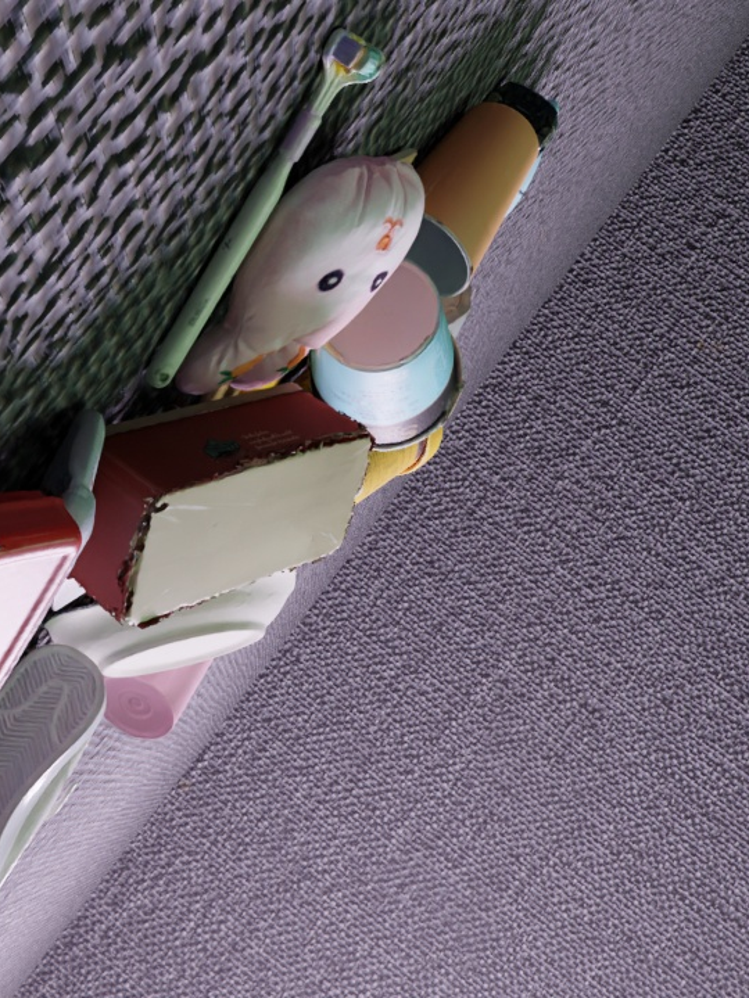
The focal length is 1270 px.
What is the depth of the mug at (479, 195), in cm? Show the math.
Opposite edges: (514, 105), (418, 265)
True size ≈ 12.5 cm
Size in the image = √((514 - 418)² + (265 - 105)²) = 187 px
Depth = focal length · true size / size in the image = 1270 · 12.5 / 187 = 84.9 cm
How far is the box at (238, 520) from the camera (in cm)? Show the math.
Opposite edges: (90, 534), (368, 464)
True size ≈ 14.8 cm
Size in the image = √((368 - 90)² + (534 - 464)²) = 287 px
Depth = focal length · true size / size in the image = 1270 · 14.8 / 287 = 65.5 cm
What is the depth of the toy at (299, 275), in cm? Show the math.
Opposite edges: (388, 156), (241, 390)
True size ≈ 14.4 cm
Size in the image = √((388 - 241)² + (390 - 156)²) = 276 px
Depth = focal length · true size / size in the image = 1270 · 14.4 / 276 = 66.3 cm
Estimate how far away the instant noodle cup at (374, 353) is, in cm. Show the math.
Opposite edges: (317, 395), (432, 281)
True size ≈ 10.4 cm
Size in the image = √((432 - 317)² + (395 - 281)²) = 162 px
Depth = focal length · true size / size in the image = 1270 · 10.4 / 162 = 81.5 cm
